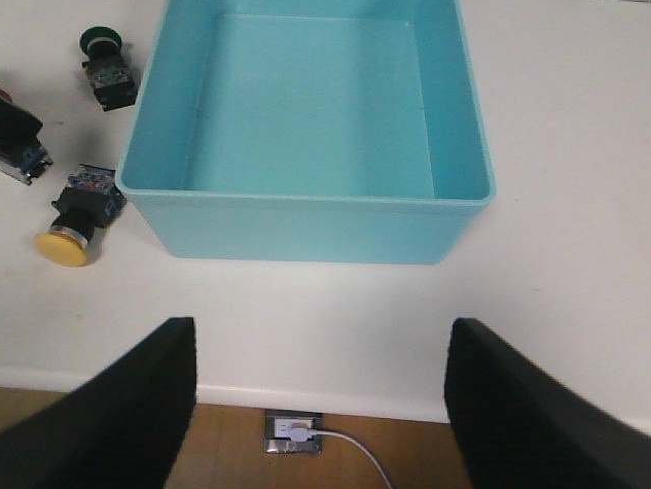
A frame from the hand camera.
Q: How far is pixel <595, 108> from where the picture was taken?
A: Its depth is about 0.504 m.
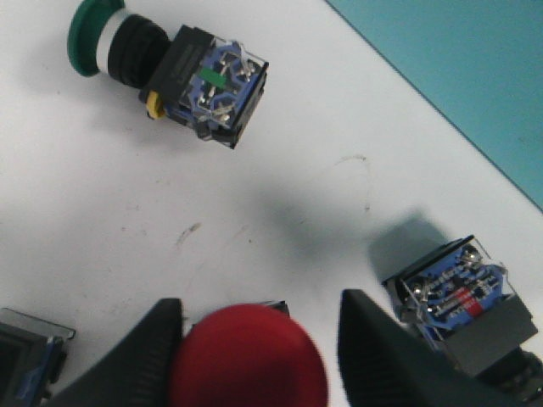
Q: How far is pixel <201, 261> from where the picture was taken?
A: Its depth is about 0.186 m.
